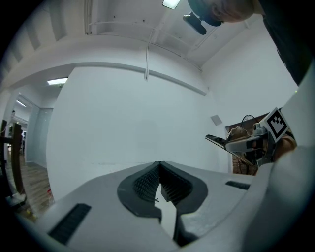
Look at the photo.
Seen from the camera, of the plain white wall seen at 123,113 and pixel 160,62 the further one is pixel 160,62.
Looking at pixel 173,69 and pixel 106,64, what sits nearer the lens is pixel 106,64.
Of pixel 143,137 and pixel 170,65, the one in front from the camera's view is pixel 143,137.
